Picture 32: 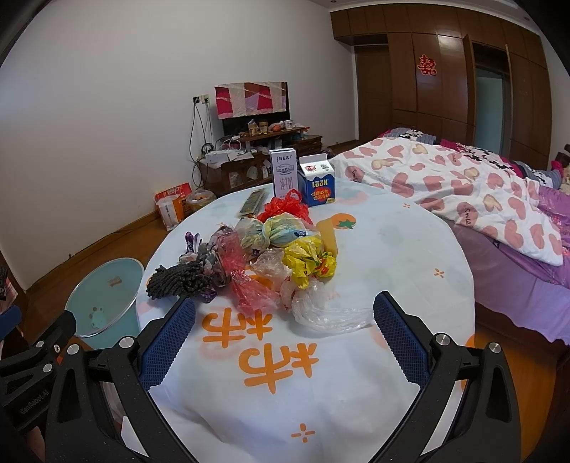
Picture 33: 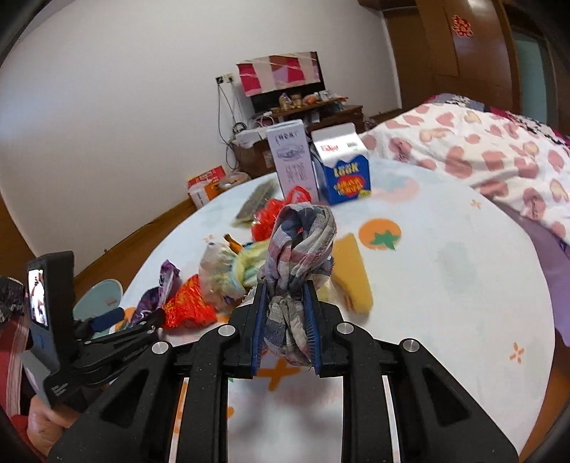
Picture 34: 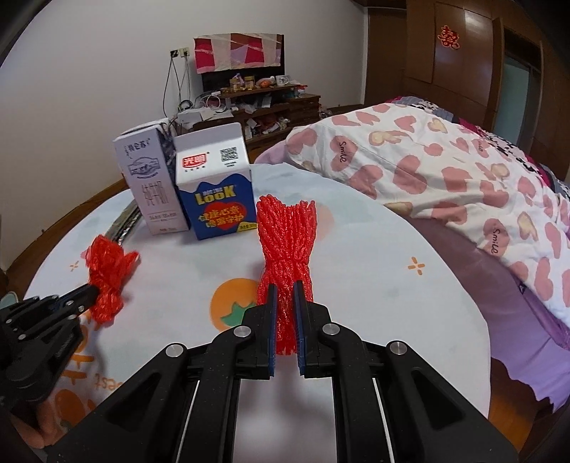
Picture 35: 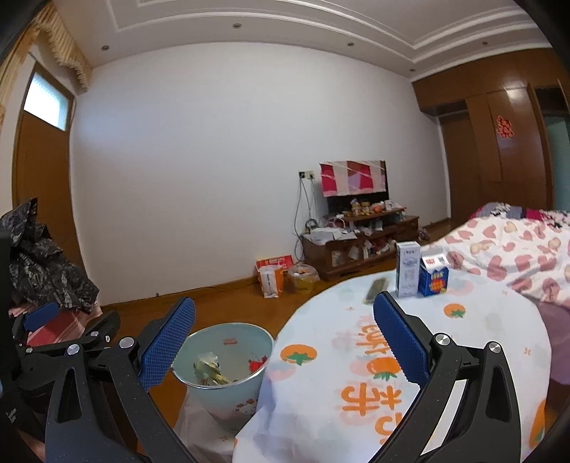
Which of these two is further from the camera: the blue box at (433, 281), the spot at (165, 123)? the spot at (165, 123)
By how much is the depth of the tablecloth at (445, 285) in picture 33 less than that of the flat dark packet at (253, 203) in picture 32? 33.4 centimeters
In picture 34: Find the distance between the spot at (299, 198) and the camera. 26.7 centimeters
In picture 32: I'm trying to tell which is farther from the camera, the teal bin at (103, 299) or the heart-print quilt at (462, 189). the heart-print quilt
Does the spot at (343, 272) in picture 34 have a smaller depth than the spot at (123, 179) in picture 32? yes
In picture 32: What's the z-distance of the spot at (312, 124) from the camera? 302.0 centimeters
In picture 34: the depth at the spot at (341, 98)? 299.0 centimeters
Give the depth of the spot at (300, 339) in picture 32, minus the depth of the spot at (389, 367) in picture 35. -5.2 centimeters
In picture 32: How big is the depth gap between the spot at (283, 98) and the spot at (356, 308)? 203.9 centimeters
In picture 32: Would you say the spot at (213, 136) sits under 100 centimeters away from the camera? no
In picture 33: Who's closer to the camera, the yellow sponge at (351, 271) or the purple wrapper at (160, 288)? the yellow sponge
